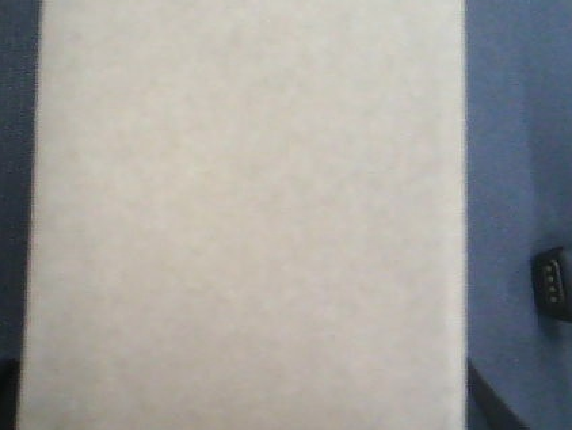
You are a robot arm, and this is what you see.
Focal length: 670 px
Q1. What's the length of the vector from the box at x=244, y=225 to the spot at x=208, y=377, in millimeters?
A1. 17

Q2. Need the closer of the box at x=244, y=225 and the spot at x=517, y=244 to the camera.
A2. box at x=244, y=225

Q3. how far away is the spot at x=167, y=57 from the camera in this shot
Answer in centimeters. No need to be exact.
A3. 8

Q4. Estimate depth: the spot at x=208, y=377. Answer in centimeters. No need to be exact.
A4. 7

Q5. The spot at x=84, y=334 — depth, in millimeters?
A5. 71

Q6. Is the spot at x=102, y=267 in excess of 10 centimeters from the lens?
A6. No

